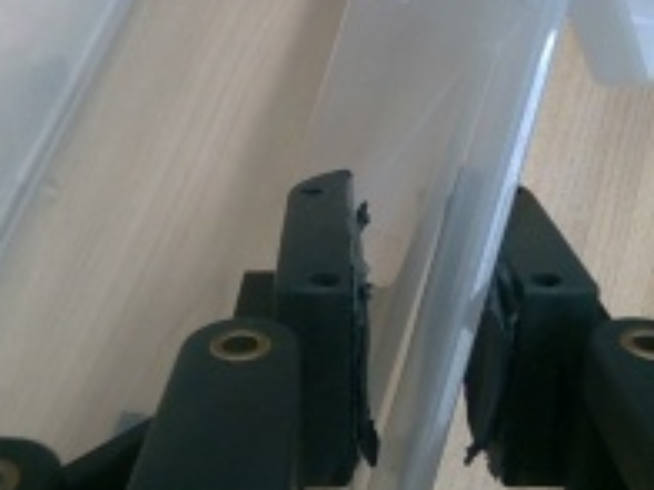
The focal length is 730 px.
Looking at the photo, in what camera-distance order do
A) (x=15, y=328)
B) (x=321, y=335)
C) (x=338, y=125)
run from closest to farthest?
1. (x=321, y=335)
2. (x=338, y=125)
3. (x=15, y=328)

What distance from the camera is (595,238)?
18.6cm

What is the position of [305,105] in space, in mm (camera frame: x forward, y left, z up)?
(184, 5, 35)

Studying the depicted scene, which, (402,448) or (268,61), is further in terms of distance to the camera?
(268,61)

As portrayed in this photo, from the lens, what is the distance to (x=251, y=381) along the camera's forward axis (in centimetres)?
6.3

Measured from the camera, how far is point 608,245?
0.186m

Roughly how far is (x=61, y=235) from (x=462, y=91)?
0.114 meters

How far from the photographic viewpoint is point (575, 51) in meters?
0.197

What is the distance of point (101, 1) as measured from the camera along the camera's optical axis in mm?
182

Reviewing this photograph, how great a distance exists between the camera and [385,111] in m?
0.096

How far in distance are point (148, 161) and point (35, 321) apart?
4.5 cm

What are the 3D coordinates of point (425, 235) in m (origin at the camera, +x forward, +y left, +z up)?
(0.085, -0.012, 0.001)

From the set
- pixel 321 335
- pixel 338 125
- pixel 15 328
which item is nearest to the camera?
pixel 321 335

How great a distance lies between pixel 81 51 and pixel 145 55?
15mm

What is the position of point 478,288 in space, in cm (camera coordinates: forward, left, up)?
(7.5, -1.6, -0.4)

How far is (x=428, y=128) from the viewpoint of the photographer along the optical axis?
0.298 ft

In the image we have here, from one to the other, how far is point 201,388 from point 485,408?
33 millimetres

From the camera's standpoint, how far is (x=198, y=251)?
0.172 metres

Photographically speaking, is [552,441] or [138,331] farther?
[138,331]

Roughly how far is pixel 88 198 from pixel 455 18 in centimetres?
11.6

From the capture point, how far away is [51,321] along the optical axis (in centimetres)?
16.5

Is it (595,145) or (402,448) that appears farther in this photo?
(595,145)

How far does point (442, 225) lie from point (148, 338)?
0.103 meters
